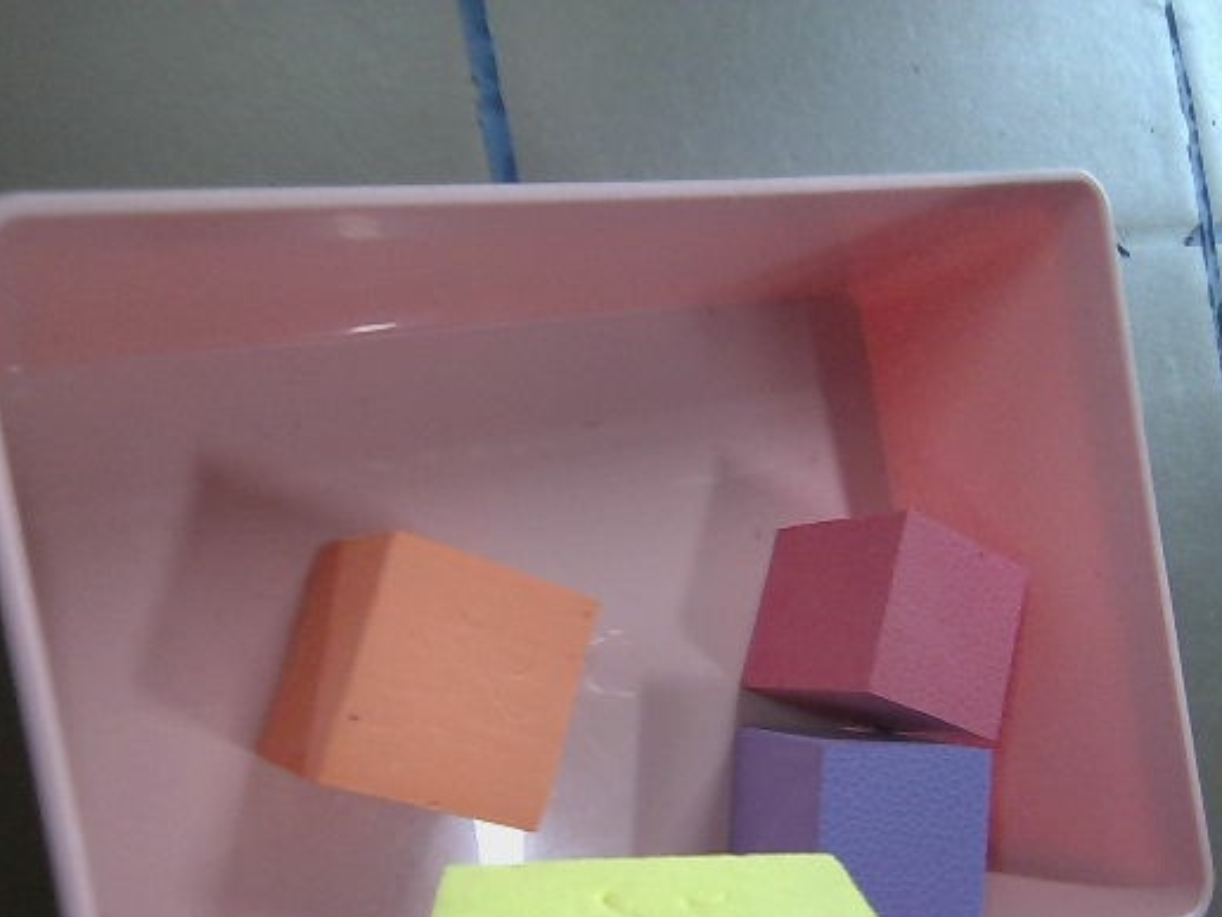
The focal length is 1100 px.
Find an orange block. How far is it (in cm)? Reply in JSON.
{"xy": [434, 664], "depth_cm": 26.8}
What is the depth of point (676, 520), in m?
0.378
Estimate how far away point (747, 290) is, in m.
0.383
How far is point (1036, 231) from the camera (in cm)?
36.0
